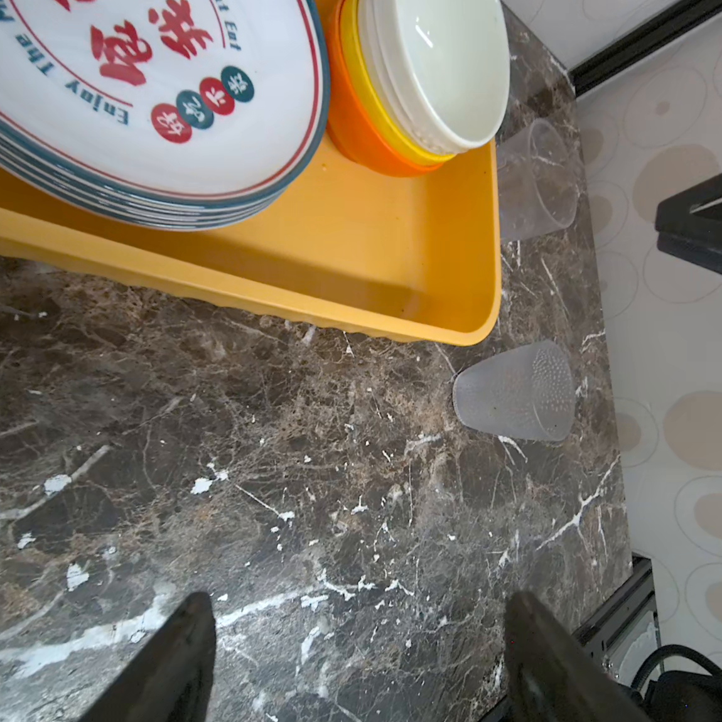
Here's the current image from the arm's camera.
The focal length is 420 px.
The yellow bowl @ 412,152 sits 25 centimeters from the gripper's fingertips.
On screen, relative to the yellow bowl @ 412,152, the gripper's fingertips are lower.
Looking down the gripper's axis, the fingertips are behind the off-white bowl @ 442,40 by 29 centimeters.
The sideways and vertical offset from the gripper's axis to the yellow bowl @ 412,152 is 4 centimeters right and 9 centimeters up.
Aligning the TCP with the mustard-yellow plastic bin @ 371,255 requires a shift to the right.
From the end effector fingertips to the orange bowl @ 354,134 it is 26 centimeters.
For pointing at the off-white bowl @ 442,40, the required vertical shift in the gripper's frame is up.
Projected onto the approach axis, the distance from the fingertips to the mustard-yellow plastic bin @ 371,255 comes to 27 centimeters.
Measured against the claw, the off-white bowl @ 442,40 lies right.
